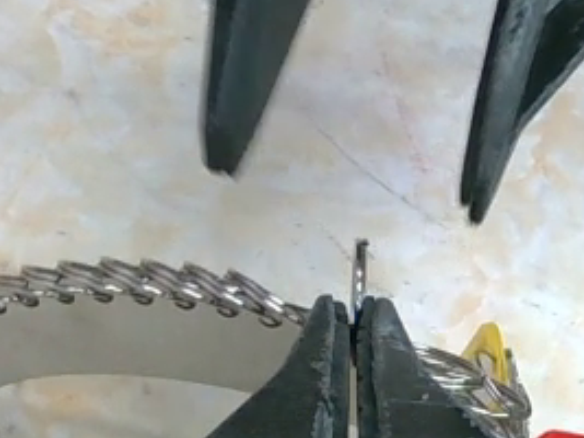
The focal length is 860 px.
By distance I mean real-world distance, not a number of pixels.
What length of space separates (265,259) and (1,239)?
0.087 meters

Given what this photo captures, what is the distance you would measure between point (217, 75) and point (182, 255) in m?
0.154

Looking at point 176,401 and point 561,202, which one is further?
point 561,202

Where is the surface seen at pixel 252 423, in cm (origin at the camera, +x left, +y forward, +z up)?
(0.4, 9.3, -2.2)

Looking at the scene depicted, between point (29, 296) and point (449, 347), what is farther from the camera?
point (449, 347)

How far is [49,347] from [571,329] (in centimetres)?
18.4

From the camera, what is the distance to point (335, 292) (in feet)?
0.957

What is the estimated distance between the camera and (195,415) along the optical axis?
257mm

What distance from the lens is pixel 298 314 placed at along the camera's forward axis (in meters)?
0.174

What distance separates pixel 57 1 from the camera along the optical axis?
36.3 centimetres

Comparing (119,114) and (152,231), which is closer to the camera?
(152,231)

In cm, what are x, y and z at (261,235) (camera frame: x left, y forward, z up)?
(1.0, 30.2, -0.6)

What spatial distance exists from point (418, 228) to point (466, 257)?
0.067ft

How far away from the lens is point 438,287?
0.300 m

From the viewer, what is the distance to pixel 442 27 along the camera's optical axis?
0.394 m

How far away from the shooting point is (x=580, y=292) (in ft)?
1.010

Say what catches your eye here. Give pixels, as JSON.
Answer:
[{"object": "coiled keyring", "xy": [82, 285]}]

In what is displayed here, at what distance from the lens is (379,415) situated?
0.094 meters
